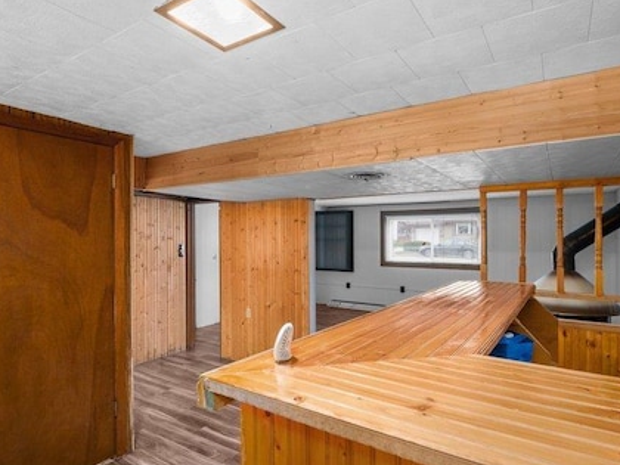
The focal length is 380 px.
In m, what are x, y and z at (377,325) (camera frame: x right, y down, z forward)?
(0.36, 0.49, 2.01)

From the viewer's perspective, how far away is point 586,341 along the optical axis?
3420 mm

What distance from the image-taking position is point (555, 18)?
1.34m

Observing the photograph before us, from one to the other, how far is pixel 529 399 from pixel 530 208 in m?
6.36

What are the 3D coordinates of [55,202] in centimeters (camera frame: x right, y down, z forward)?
(-157, -18, 248)

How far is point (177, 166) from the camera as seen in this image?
3538mm

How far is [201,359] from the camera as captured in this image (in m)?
5.03

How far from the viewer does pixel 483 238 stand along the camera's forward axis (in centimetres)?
388

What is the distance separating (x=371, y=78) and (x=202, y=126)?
133 centimetres

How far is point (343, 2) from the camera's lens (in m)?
1.29

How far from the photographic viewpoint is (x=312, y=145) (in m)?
2.69

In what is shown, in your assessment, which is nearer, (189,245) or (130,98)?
(130,98)

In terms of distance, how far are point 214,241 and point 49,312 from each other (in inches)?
168

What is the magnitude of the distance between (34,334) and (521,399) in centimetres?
262

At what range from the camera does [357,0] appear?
4.19 ft

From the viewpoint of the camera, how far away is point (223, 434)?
3.09 m

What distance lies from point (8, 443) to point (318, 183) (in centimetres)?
275

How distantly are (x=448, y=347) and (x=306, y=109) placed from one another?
157 cm

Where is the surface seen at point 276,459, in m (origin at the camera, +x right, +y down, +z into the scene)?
(-0.10, 0.72, 1.22)

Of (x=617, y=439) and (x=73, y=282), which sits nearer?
(x=617, y=439)

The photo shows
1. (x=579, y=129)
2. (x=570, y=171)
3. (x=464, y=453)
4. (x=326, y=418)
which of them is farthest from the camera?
(x=570, y=171)

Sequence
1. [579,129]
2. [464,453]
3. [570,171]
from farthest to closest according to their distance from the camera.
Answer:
[570,171] > [579,129] > [464,453]

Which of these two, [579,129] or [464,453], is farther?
[579,129]
